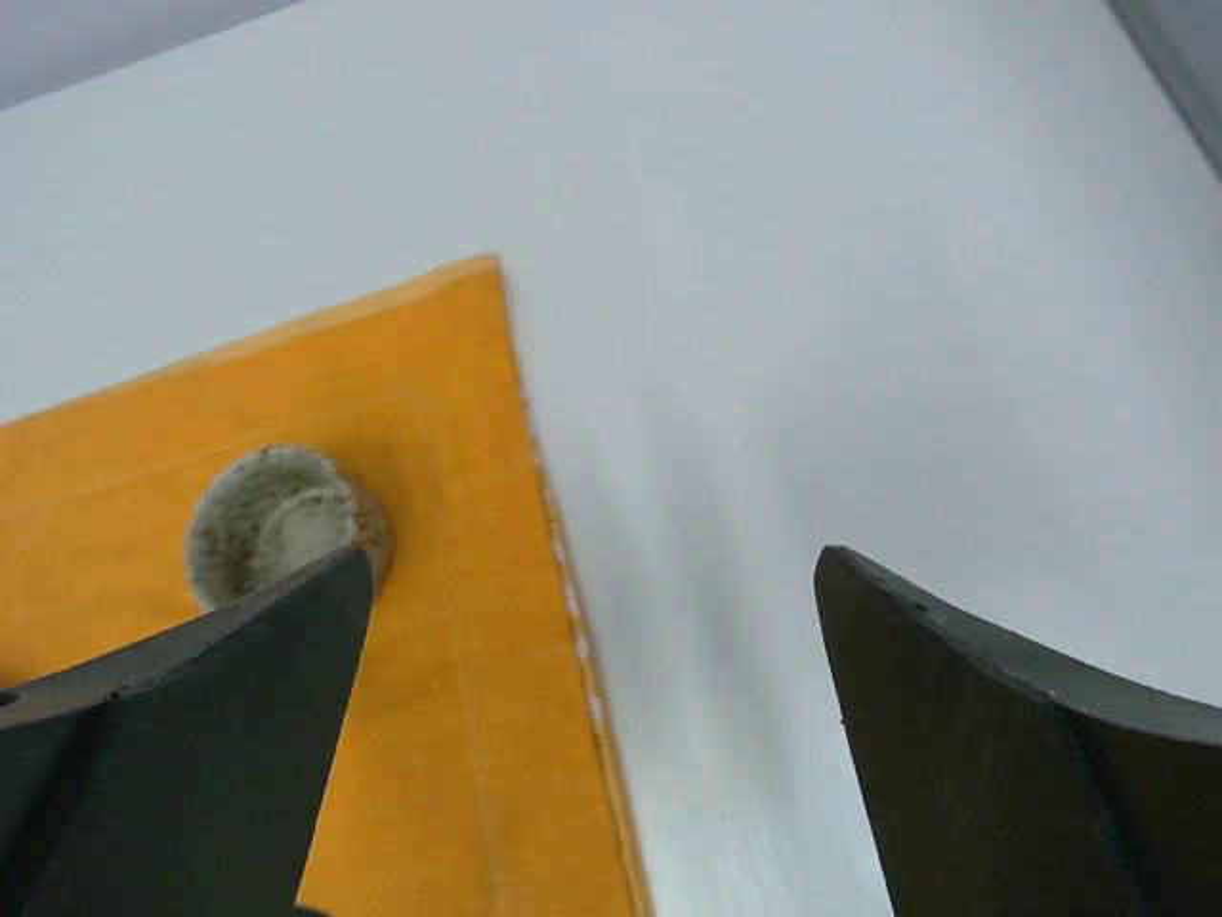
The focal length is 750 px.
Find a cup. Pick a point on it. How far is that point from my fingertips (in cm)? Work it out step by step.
Where the fingertips would meet: at (592, 566), depth ~ 14.9 cm
Cup: at (283, 522), depth ~ 31.7 cm
Forward = object depth - fingertip depth = 31.7 - 14.9 = 16.8 cm
Right of the fingertips ~ -13.6 cm
Down from the fingertips ~ 0.4 cm
Straight-line distance = sqrt(forward**2 + right**2 + down**2) = sqrt(16.8**2 + (-13.6)**2 + 0.4**2) = 21.6 cm
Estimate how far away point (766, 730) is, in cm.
26.6
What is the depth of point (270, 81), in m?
0.408
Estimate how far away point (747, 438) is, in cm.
29.9
